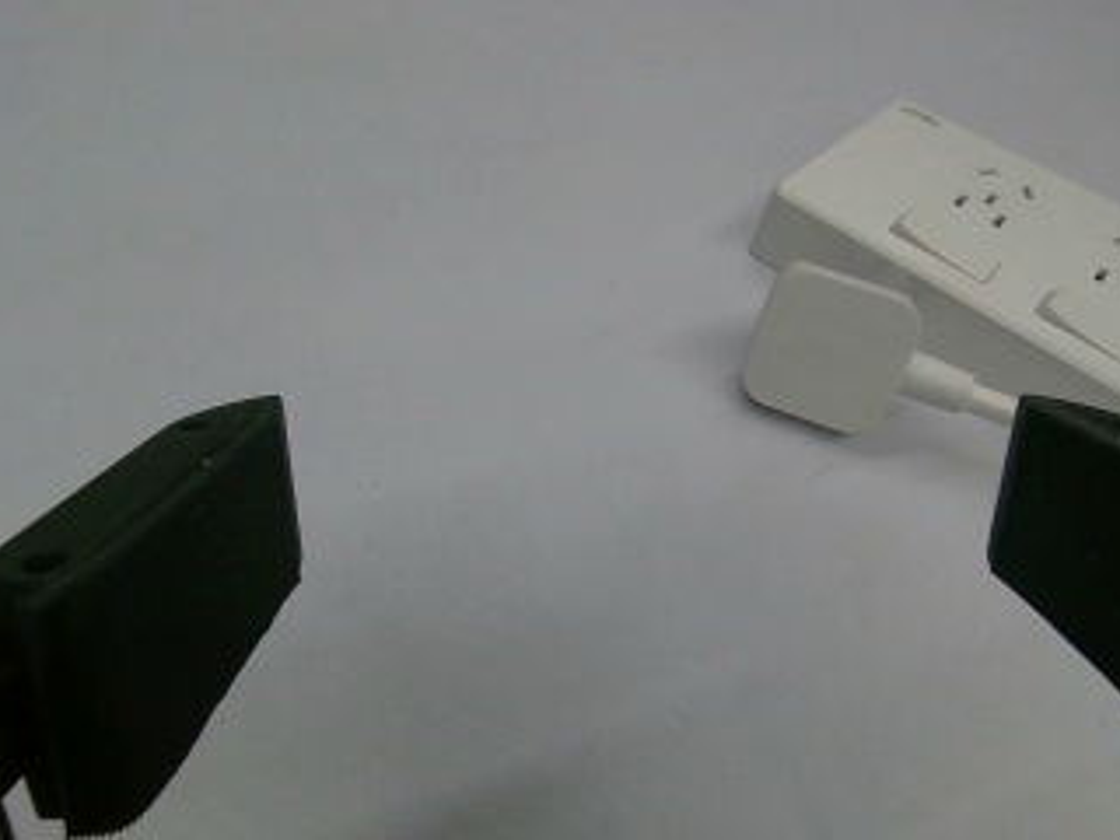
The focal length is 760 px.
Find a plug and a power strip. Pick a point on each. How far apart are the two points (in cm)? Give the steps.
Plug: pixel (834, 358), depth ≈ 18.2 cm
Power strip: pixel (918, 201), depth ≈ 22.5 cm
Gap in the image plane ≈ 6.3 cm
Depth gap = 22.5 − 18.2 = 4.3 cm
Distance = √(gap in the image plane² + depth gap²) = √(6.3² + 4.3²) = 7.6 cm
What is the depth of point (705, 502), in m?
0.179
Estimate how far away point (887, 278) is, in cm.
21.1
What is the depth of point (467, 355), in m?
0.197
